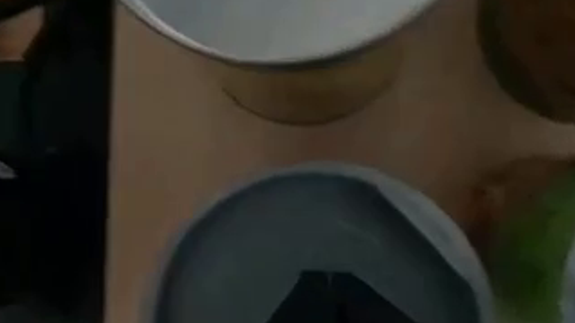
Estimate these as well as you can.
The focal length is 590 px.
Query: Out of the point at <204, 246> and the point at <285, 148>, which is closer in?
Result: the point at <204, 246>
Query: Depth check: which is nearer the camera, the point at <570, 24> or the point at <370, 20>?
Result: the point at <370, 20>
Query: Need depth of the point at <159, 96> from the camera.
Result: 19.5 cm
